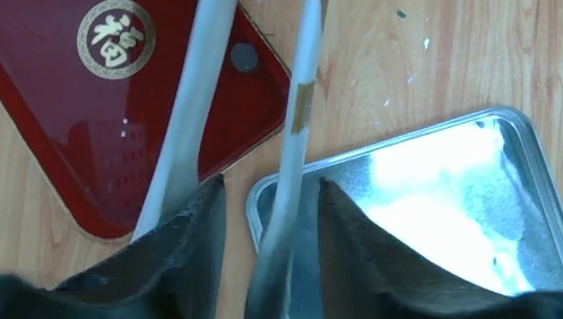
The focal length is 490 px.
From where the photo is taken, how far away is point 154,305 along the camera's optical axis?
0.220ft

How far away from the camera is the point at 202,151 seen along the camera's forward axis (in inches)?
12.72

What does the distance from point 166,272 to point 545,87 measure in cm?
30.2

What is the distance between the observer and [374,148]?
12.32 inches

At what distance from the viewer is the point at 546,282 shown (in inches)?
12.06

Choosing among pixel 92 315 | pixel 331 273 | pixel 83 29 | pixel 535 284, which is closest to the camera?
pixel 92 315

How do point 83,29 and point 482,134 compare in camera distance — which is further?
point 83,29

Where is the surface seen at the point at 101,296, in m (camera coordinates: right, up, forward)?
(-0.024, -0.018, 0.065)

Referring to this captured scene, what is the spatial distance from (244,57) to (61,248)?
7.03 inches

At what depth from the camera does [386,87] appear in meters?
0.32

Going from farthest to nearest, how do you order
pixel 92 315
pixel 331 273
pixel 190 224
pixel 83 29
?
1. pixel 83 29
2. pixel 331 273
3. pixel 190 224
4. pixel 92 315

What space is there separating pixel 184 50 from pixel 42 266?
175mm

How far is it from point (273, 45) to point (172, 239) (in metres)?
0.24

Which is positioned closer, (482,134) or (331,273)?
(331,273)

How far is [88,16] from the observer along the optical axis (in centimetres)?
33.1

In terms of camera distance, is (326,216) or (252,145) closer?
(326,216)

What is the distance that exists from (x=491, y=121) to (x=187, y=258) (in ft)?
0.88

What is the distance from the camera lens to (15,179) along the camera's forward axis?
335mm

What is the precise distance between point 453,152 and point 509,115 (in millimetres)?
41

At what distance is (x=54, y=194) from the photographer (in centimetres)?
31.4

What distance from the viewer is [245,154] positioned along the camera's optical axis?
0.32 meters

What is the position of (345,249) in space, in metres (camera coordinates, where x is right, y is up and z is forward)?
(0.013, -0.019, 0.105)

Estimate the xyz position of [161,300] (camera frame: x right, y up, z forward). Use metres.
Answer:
(-0.017, -0.020, 0.071)
